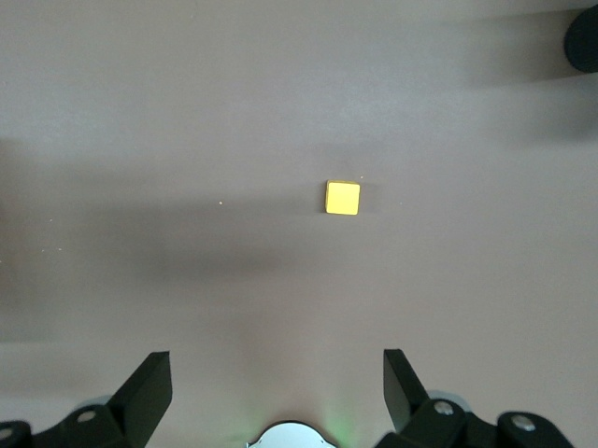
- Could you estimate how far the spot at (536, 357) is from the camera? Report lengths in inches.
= 26.6
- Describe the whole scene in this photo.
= A small yellow block sits on a plain, slightly shiny grey surface. Two black gripper fingers reach in from the bottom corners, with a pale rounded shape between them at the bottom edge. Part of a dark, rounded object shows at the top right, and soft shadows fall across the surface.
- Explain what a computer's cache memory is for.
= It keeps frequently used data close to the processor so that it can be reached faster.
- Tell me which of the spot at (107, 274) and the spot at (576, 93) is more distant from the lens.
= spot at (107, 274)
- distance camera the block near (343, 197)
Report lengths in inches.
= 23.0
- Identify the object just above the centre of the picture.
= It is a small yellow block.
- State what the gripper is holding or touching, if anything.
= Nothing.
